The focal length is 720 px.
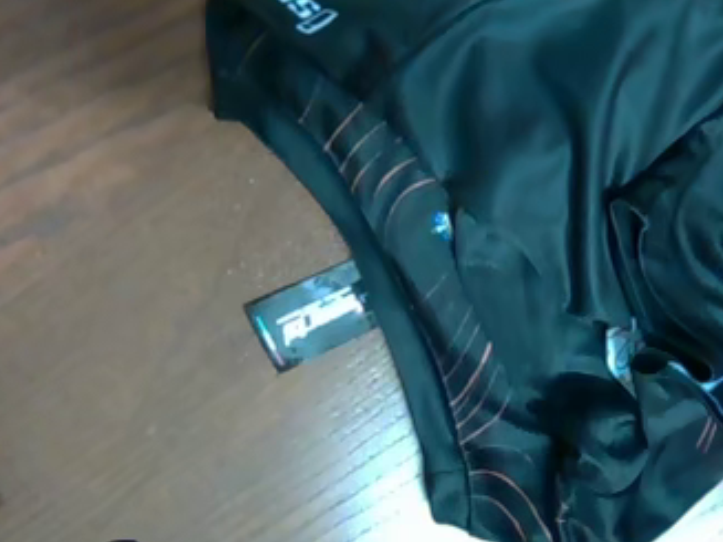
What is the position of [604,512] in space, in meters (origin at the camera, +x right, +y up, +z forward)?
(0.103, -0.103, 0.288)

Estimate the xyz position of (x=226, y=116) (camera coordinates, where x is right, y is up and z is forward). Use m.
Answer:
(-0.049, 0.058, 0.292)

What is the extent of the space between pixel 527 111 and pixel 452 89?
31 millimetres

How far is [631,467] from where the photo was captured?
0.933 ft

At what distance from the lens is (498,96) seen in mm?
289

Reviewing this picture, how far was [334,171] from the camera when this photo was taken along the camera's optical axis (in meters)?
0.287

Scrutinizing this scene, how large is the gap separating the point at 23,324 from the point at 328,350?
0.370 feet

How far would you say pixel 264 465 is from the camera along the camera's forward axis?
11.68 inches

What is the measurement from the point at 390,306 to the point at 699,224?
0.133 meters

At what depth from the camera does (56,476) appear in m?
0.295

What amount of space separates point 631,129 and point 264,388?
183 millimetres

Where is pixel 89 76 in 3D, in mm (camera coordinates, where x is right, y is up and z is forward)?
(-98, 72, 295)

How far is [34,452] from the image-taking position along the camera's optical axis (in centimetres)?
29.5

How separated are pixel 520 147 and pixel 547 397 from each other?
0.104 metres

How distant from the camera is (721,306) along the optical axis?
11.08 inches

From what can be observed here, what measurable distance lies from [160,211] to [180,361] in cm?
5.8

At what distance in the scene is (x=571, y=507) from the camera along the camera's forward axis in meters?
0.288

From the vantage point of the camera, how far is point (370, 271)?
0.950 ft
